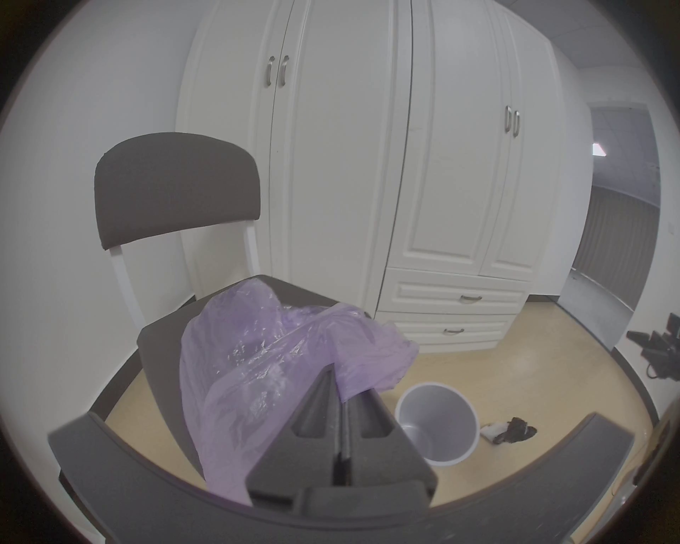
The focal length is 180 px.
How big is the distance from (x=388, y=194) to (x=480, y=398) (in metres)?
0.902

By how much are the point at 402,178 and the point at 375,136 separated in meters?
0.147

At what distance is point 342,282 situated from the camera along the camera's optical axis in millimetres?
650

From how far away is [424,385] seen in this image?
0.422 meters

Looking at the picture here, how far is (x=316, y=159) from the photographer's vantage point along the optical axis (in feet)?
1.571

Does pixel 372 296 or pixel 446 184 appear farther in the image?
pixel 372 296

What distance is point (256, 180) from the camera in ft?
1.422

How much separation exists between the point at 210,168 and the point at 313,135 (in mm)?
296

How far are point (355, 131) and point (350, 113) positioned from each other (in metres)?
0.056

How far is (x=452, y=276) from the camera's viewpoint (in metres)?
0.626

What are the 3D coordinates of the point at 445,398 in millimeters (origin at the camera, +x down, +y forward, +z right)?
(360, 415, 302)

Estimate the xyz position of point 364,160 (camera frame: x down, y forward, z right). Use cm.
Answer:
(-32.5, 47.8, 7.1)

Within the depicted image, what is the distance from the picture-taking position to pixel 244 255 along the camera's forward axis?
602mm

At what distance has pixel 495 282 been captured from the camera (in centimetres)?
63.2

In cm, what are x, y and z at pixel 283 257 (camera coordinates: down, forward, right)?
(-5.2, 61.3, -19.6)

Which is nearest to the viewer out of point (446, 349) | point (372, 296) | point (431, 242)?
point (431, 242)

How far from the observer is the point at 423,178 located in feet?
1.618

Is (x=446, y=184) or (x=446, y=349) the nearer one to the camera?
(x=446, y=184)

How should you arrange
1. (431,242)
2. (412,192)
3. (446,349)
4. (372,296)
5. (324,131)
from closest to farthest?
(324,131)
(412,192)
(431,242)
(372,296)
(446,349)

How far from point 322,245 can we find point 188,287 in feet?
2.728

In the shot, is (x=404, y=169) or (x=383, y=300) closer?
(x=404, y=169)

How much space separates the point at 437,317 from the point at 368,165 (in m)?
0.644

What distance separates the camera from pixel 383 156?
471mm
